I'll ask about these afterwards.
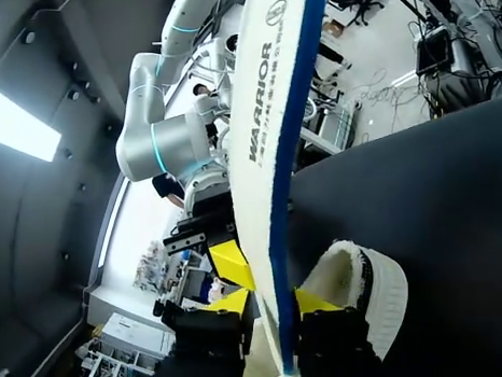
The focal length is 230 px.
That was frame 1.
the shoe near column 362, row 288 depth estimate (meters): 0.125
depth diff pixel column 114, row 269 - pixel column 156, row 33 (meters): 0.683
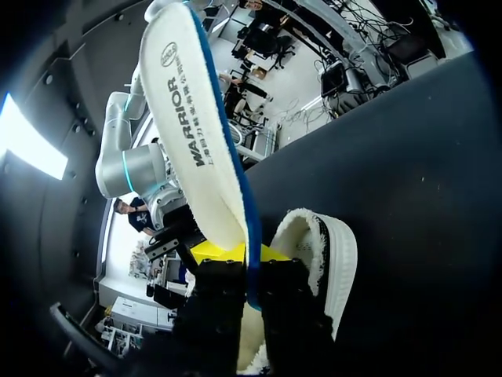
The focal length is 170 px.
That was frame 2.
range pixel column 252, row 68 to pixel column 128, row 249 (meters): 5.792
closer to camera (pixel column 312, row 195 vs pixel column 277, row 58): pixel column 312, row 195
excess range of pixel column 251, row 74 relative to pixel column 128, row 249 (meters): 0.831
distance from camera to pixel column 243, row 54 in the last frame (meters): 4.107
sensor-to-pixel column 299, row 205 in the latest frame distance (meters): 0.212
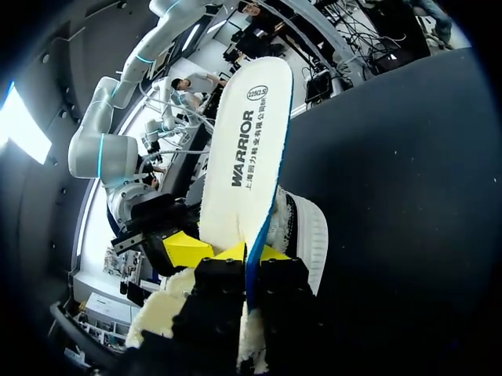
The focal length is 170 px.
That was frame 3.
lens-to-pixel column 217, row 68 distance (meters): 4.521
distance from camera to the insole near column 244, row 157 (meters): 0.105
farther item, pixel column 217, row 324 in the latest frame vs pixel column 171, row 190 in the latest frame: pixel column 171, row 190 in the latest frame
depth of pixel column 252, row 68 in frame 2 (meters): 3.636
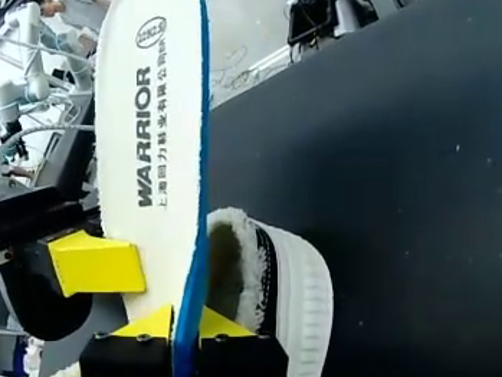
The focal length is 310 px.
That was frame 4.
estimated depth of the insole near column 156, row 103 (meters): 0.104
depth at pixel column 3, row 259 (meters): 0.130
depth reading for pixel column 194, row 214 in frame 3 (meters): 0.186
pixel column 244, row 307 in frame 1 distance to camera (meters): 0.092
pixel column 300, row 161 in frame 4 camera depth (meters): 0.191
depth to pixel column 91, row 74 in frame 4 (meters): 1.571
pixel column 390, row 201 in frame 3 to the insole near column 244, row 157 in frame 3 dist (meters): 0.116
